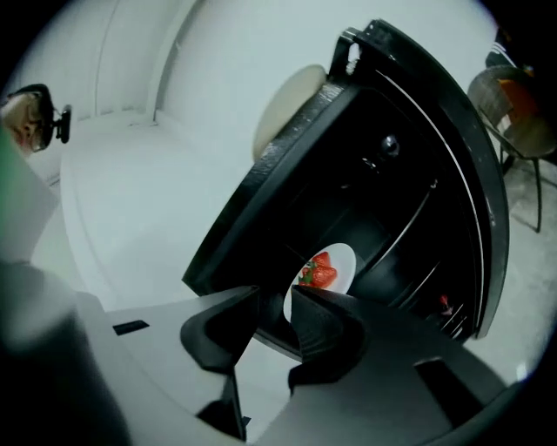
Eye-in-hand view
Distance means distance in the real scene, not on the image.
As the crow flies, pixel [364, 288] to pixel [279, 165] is 57.7 cm.
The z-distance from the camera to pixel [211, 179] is 88.6 cm.
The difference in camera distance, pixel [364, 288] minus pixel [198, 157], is -50.2 cm.
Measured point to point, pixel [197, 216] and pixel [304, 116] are 73.6 cm apart.
